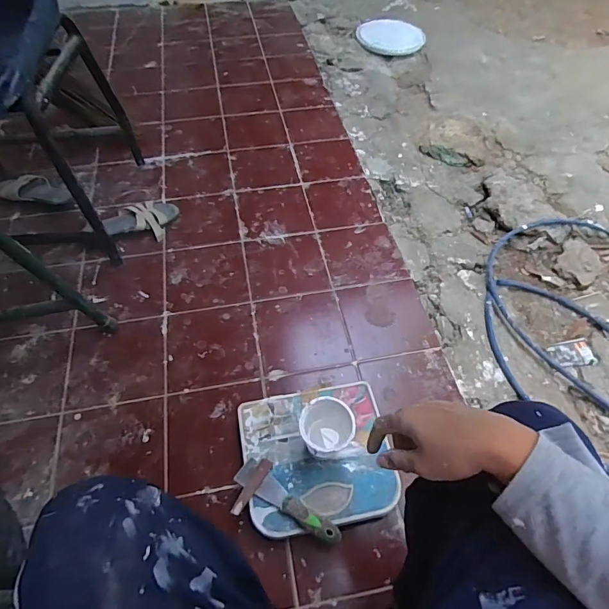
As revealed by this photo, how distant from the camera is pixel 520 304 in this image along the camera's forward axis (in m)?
1.088

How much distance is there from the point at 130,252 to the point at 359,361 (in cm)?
65.3

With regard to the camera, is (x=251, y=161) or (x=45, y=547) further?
(x=251, y=161)

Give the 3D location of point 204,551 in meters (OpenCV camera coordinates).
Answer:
(-0.084, 0.208, 0.356)

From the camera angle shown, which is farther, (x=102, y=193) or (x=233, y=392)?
(x=102, y=193)

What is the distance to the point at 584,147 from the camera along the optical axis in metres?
1.480

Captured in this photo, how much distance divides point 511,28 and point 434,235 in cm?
175.2

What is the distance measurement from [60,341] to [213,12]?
6.059ft

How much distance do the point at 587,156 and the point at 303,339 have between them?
48.90 inches

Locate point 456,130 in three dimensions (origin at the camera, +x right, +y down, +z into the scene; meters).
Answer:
(0.551, -0.630, 1.525)

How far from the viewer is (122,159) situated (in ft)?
4.495

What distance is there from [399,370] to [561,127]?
4.135 ft

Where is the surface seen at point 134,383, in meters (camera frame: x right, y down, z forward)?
(-0.360, 0.167, 0.892)

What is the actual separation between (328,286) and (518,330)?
46.5 centimetres

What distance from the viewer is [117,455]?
80.4 cm

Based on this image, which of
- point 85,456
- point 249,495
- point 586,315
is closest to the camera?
point 249,495

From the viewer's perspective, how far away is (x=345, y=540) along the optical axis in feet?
2.411

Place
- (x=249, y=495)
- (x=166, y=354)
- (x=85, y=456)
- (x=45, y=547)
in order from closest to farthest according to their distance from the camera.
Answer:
(x=45, y=547) < (x=249, y=495) < (x=85, y=456) < (x=166, y=354)

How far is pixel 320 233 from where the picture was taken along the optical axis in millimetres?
1155

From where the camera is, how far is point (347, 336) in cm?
96.3

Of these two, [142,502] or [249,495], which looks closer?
[142,502]

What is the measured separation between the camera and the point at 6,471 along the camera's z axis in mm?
776

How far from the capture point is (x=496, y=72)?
1.770 metres
